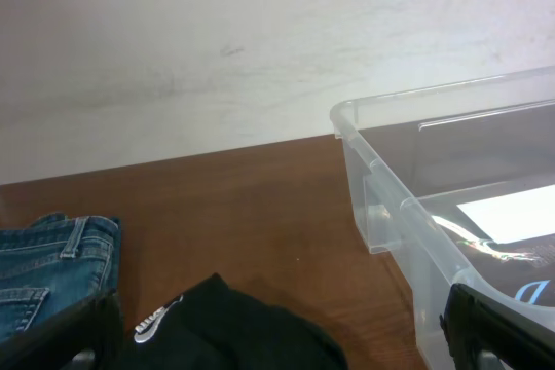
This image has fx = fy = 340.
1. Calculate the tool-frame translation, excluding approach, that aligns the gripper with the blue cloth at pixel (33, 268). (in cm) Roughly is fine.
Left by 25 centimeters, down by 15 centimeters.
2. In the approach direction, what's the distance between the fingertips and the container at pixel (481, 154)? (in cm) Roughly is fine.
29 centimeters.
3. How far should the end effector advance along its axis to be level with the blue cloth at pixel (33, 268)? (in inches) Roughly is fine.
7 inches.
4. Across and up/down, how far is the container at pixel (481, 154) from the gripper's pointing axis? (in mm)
Right by 224 millimeters, down by 63 millimeters.
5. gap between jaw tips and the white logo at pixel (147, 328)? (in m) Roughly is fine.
0.18 meters.
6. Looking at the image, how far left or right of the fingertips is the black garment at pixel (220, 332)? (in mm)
Left by 47 millimeters.
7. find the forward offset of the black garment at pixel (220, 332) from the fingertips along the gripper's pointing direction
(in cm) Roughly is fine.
10 centimeters.
